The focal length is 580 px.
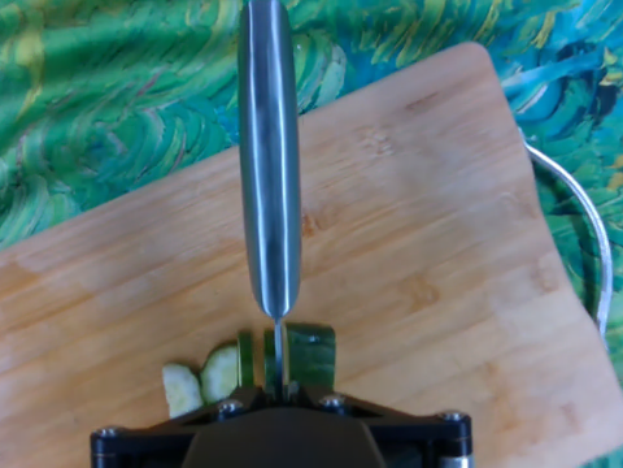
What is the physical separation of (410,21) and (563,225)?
0.455ft

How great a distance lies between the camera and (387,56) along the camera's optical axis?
0.313 meters

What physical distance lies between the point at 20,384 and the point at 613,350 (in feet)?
1.062

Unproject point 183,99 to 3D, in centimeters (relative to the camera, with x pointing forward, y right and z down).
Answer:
(30.8, -6.7, -7.1)

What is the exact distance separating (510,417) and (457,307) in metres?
0.069

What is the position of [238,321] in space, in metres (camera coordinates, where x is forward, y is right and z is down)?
(0.305, -0.038, 0.046)

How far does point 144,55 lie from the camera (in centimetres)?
30.1

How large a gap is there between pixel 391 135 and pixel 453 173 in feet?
0.125

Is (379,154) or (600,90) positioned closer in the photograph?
(379,154)

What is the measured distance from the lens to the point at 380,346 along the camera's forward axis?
0.313 m

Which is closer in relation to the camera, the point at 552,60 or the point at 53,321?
the point at 53,321

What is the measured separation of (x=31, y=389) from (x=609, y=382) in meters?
0.309

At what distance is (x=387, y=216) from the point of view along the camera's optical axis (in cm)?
30.7

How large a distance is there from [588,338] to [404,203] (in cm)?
12.5

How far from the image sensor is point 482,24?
31.3cm

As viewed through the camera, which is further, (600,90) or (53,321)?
(600,90)

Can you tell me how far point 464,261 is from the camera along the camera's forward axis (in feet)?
1.027

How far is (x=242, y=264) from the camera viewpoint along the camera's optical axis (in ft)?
0.994

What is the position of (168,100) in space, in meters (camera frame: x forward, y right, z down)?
(0.307, -0.075, -0.070)

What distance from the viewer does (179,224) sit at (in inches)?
11.76

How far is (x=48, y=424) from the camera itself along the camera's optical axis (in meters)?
0.302
